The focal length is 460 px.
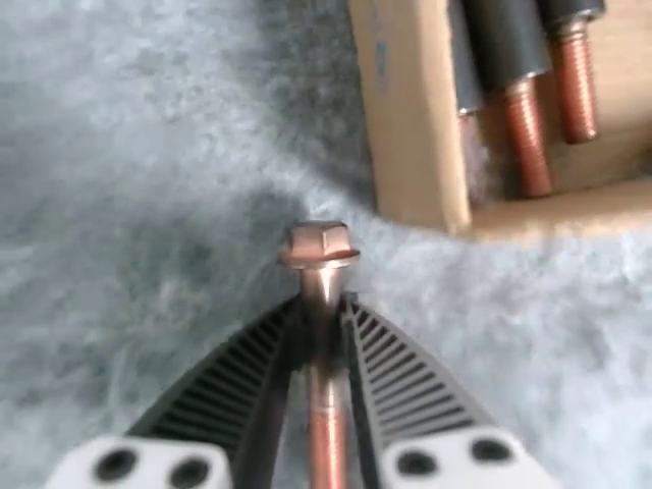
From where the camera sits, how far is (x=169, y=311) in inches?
5.07

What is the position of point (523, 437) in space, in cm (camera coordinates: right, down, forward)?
(6.2, 6.0, 14.4)

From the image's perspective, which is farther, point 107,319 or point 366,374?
point 107,319

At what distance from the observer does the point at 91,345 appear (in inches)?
4.96

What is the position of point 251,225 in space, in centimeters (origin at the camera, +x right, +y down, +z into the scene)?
(-2.1, -0.6, 13.2)

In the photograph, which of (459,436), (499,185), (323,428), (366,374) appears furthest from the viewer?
(499,185)

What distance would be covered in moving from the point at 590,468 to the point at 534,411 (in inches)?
1.10

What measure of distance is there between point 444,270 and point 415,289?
11 millimetres

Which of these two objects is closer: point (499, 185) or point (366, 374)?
point (366, 374)

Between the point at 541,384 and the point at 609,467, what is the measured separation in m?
0.037

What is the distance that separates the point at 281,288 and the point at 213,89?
0.060m

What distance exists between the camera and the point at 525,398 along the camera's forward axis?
144mm

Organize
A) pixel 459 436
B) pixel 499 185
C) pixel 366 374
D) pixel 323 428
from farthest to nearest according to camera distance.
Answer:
pixel 499 185, pixel 323 428, pixel 366 374, pixel 459 436

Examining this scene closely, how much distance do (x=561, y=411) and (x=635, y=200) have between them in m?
0.074

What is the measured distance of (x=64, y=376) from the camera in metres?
0.125

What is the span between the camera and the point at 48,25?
0.406 ft

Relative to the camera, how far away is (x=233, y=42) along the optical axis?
13.1 cm

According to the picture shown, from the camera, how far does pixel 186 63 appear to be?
0.424 feet

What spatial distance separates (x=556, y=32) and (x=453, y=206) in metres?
0.081

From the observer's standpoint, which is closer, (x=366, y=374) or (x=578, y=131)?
(x=366, y=374)

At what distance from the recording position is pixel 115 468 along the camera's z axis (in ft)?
0.239

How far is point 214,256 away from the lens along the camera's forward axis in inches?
5.14

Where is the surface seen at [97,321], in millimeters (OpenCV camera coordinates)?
(-62, 21, 126)
